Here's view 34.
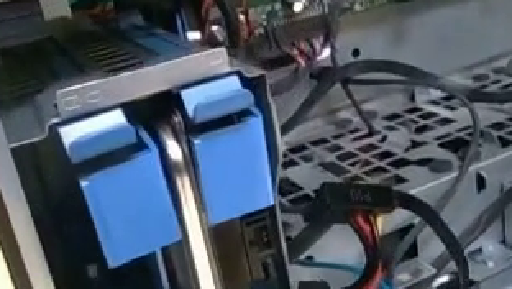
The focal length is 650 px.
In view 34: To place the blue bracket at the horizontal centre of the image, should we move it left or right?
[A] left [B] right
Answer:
B
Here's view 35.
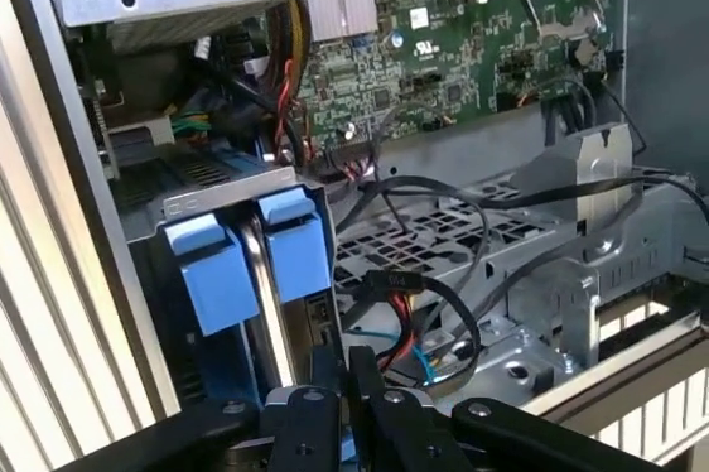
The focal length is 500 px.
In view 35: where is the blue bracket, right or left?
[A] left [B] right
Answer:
A
